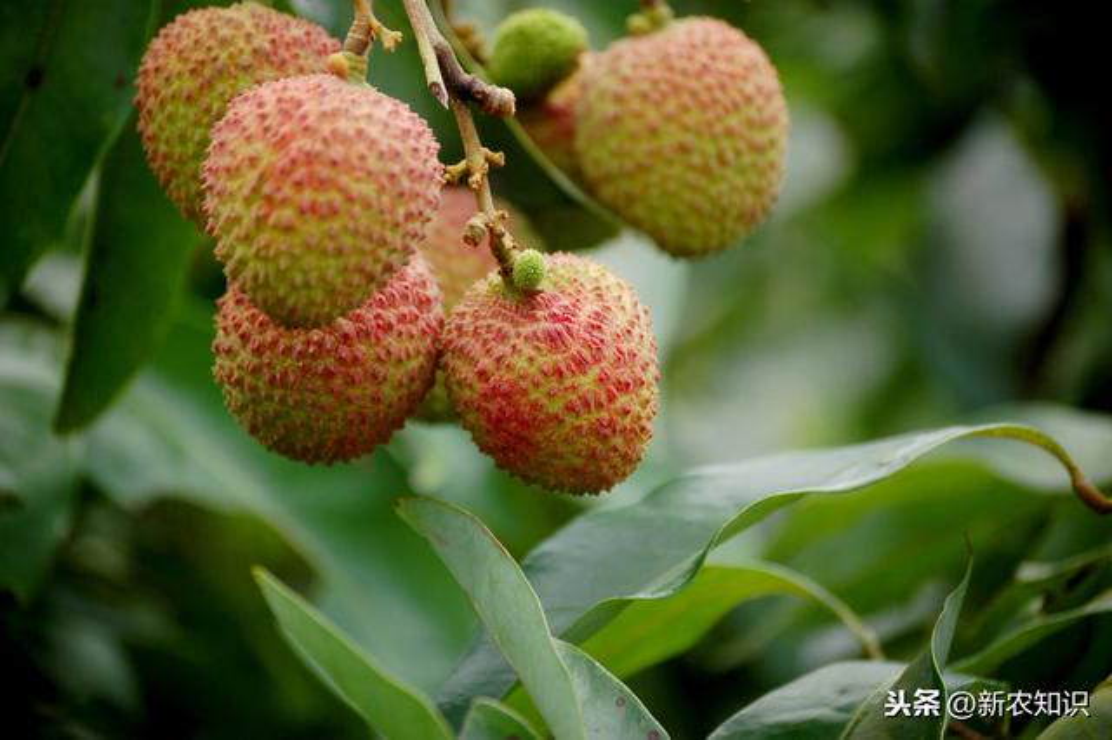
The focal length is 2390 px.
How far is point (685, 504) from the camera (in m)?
0.36
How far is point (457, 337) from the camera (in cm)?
32.5
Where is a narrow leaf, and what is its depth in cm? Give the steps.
Position in the image: (124, 284)
Edges: (82, 426), (131, 120)
Size in the image = √((131 - 82)² + (426 - 120)²) = 310 px
Real size ≈ 4.9 cm
Distance from the camera = focal length × real size / size in the image = 2390 × 4.9 / 310 = 37.8 cm
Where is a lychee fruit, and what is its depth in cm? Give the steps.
Position in the image: (318, 193)
Edges: (268, 313), (364, 84)
Size in the image = √((364 - 268)² + (313 - 84)²) = 248 px
Real size ≈ 3.1 cm
Distance from the camera = focal length × real size / size in the image = 2390 × 3.1 / 248 = 29.9 cm
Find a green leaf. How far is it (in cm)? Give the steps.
Position in the image: (701, 527)
Edges: (440, 699), (1107, 422)
Size in the image = √((1107 - 440)² + (699 - 422)²) = 722 px
Real size ≈ 10.7 cm
Distance from the camera = focal length × real size / size in the image = 2390 × 10.7 / 722 = 35.4 cm
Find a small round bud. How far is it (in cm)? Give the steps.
Position in the image: (536, 51)
Edges: (494, 80), (581, 23)
Size in the image = √((581 - 494)² + (80 - 23)²) = 104 px
Real size ≈ 1.6 cm
Distance from the camera = focal length × real size / size in the image = 2390 × 1.6 / 104 = 36.8 cm
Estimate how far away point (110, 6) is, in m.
0.37
